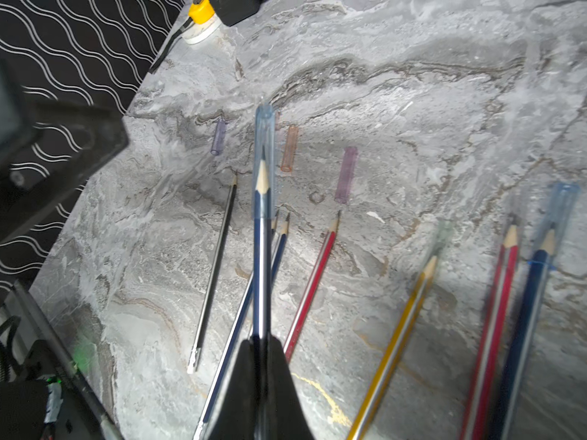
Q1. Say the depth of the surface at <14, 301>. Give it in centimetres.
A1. Somewhere near 38.1 cm.

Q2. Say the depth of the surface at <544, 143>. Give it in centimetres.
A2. Somewhere near 17.0 cm.

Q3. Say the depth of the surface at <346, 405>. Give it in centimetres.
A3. Somewhere near 16.0 cm.

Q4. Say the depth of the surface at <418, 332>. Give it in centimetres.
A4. Somewhere near 16.0 cm.

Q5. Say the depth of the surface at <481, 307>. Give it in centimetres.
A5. Somewhere near 15.3 cm.

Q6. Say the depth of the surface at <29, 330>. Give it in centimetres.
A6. Somewhere near 33.1 cm.

